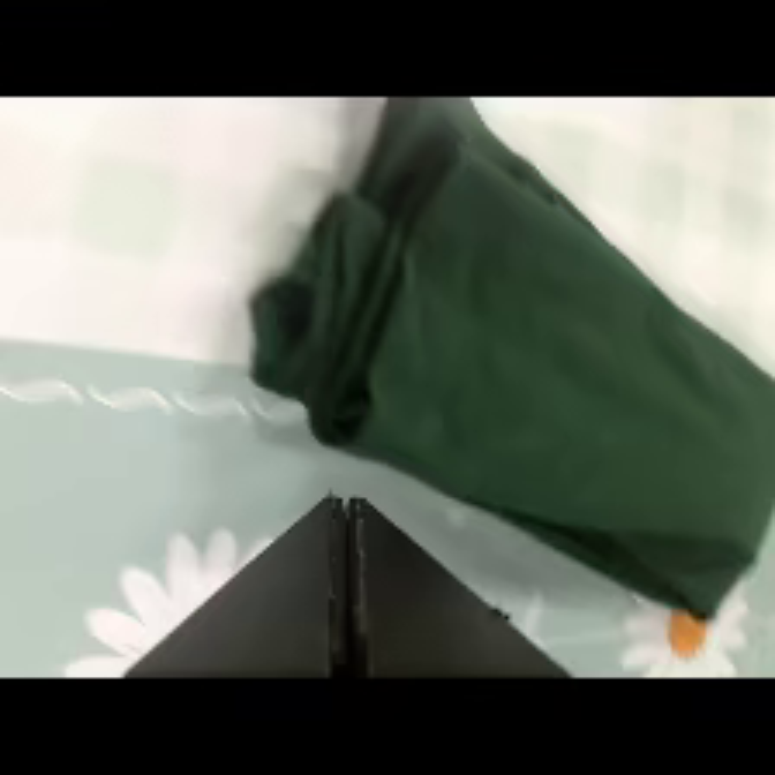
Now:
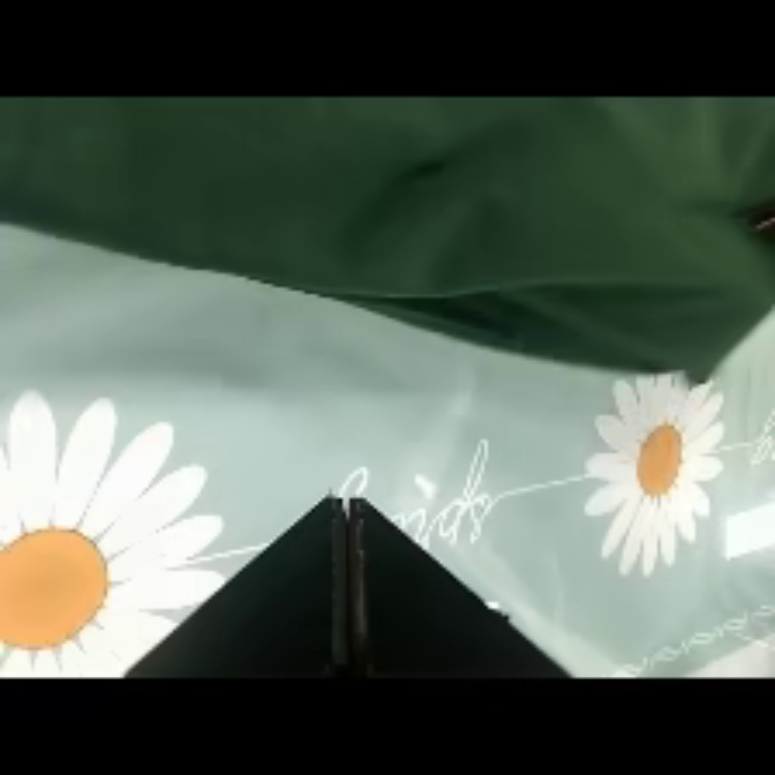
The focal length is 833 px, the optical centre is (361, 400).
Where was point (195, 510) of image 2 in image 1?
hidden
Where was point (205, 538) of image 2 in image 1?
hidden
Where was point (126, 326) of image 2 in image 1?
[290, 489]
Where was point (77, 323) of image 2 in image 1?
[260, 485]
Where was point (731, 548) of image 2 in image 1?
out of view
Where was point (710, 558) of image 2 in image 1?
out of view
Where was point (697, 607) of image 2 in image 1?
out of view
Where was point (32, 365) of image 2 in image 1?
[228, 512]
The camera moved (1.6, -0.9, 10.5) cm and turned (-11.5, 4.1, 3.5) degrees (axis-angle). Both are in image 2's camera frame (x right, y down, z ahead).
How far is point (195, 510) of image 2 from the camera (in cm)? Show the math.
Same point in image 1: hidden, so can't triangulate
Depth by eye ≈ 27.8 cm
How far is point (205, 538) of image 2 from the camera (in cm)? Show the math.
Same point in image 1: hidden, so can't triangulate
Depth by eye ≈ 28.2 cm
